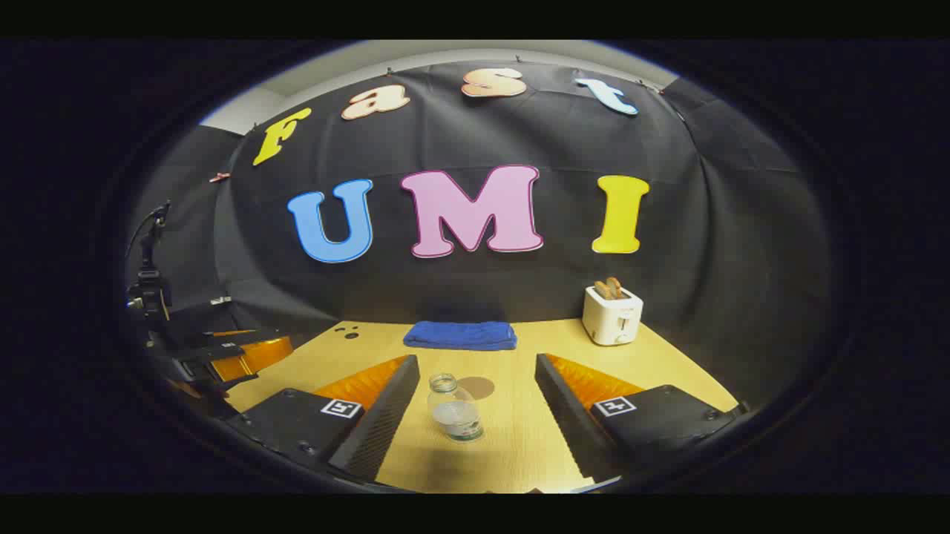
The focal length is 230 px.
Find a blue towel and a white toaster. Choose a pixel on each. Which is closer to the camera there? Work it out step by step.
Blue towel: pixel (463, 336), depth ~ 70.7 cm
White toaster: pixel (611, 316), depth ~ 52.5 cm
Compare the depths: 52.5 < 70.7
Answer: white toaster
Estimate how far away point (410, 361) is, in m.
0.134
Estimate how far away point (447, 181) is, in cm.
52.2
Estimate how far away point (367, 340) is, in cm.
65.8
